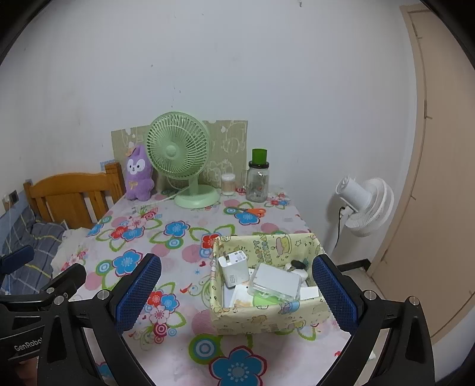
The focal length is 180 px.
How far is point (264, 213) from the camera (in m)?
0.587
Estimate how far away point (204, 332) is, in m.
0.246
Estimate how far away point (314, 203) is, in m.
0.851
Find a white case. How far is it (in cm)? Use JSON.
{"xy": [278, 281], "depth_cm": 27.4}
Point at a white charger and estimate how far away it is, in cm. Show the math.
Location: (234, 271)
Edge pixels: (222, 273), (247, 265)
Apparent size = √((247 - 222)² + (273 - 265)²) = 26 px
True size ≈ 4.4 cm
Depth = focal length · true size / apparent size = 180 · 4.4 / 26 = 30.5 cm
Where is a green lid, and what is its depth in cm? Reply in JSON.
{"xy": [259, 156], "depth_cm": 59.0}
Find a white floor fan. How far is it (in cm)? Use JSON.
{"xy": [365, 205], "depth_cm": 64.1}
